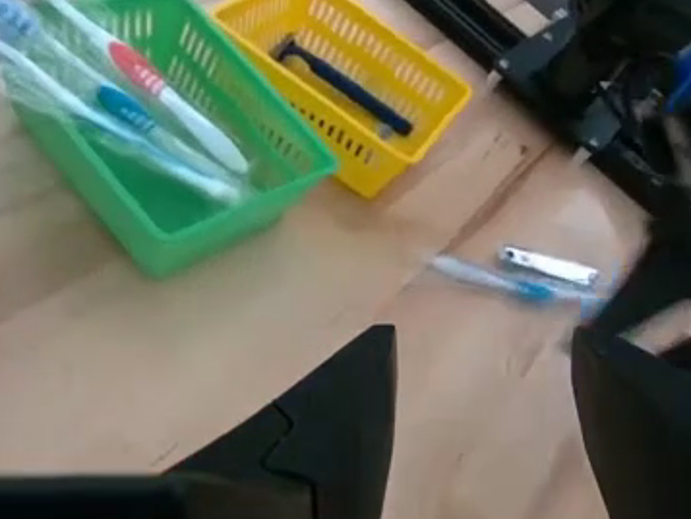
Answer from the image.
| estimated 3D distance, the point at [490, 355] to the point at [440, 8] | 35.8cm |
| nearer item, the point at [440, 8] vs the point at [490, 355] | The point at [490, 355] |
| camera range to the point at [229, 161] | 35.7cm |
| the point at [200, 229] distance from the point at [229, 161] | 7.6cm |
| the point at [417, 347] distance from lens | 36.6cm |
